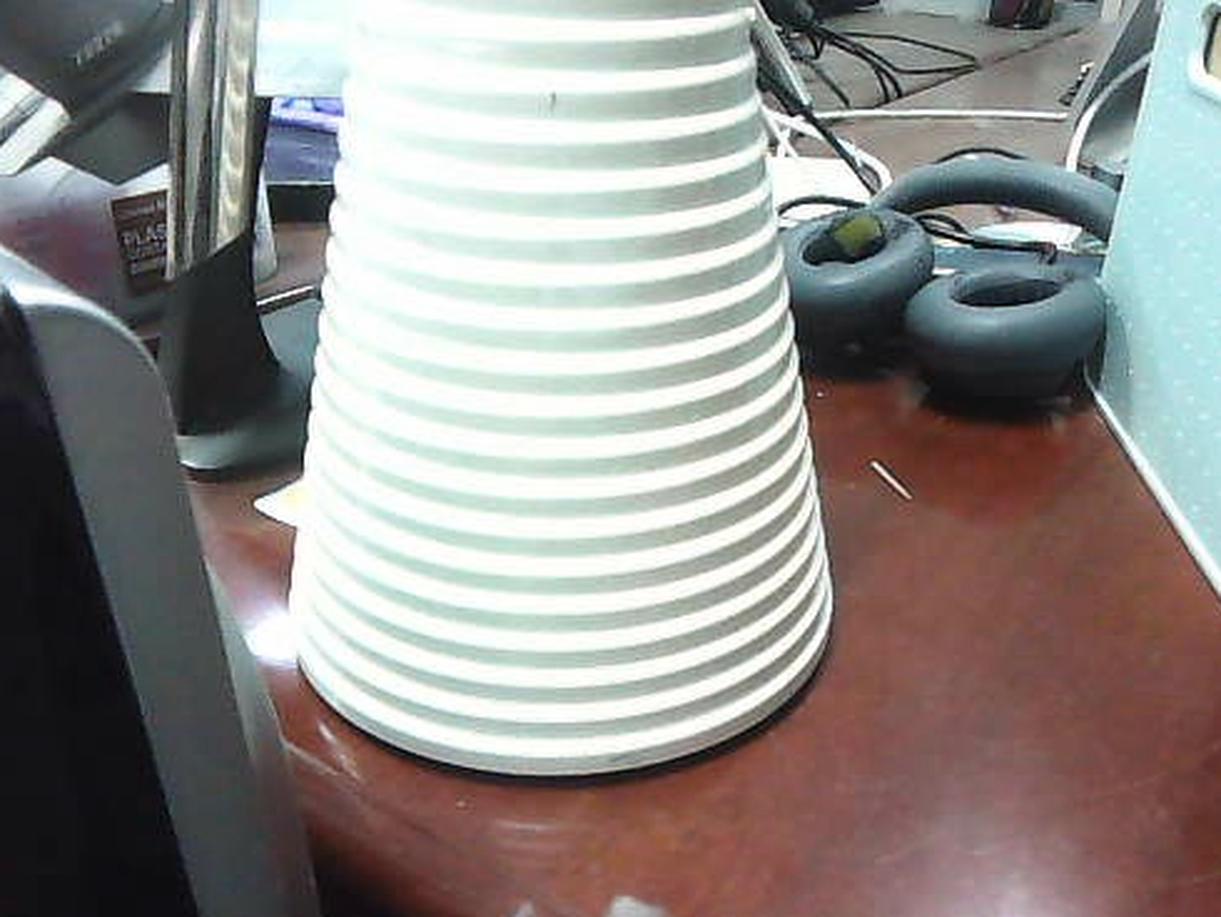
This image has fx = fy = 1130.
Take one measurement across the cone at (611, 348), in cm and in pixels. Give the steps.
Physical span ≈ 12.6 cm
Endpoints: (317, 348), (796, 348)
Apparent span = 796 - 317 = 479 px
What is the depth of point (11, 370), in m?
0.148
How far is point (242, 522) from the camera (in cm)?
40.4
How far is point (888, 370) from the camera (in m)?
0.522
